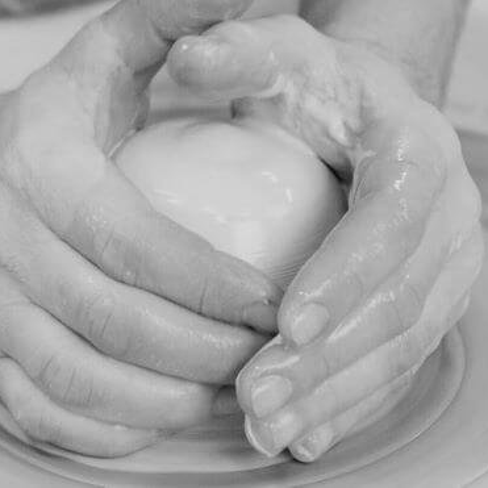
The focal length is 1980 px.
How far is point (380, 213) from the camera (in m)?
0.66
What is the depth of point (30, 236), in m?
0.69
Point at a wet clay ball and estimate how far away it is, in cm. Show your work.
Location: (237, 187)
Endpoints: (126, 142), (332, 226)
Size in pixels = sqrt((332 - 126)**2 + (226 - 142)**2) = 222 px
Real size ~ 7.8 cm
Depth = focal length * real size / size in pixels = 1980 * 7.8 / 222 = 69.6 cm
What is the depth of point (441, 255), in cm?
69.0
